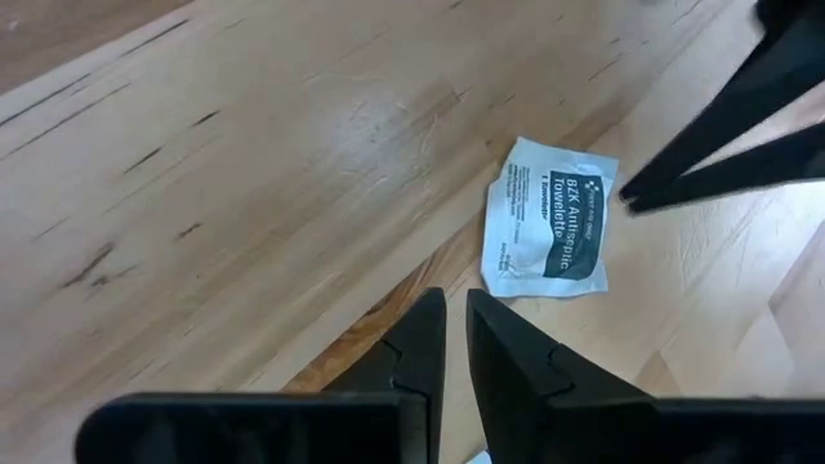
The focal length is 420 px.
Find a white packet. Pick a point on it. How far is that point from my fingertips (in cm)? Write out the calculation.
Where the fingertips would meet: pixel (454, 308), depth ≈ 11.0 cm
White packet: pixel (548, 195), depth ≈ 14.0 cm
Ahead = object depth - fingertip depth = 14.0 - 11.0 = 3.0 cm
Right of the fingertips ≈ 3.4 cm
Down from the fingertips ≈ -3.3 cm
Total distance = √(ahead² + right² + down²) = √(3.0² + 3.4² + (-3.3)²) = 5.6 cm
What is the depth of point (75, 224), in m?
0.09
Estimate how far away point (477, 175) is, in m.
0.13
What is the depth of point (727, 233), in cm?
18.6
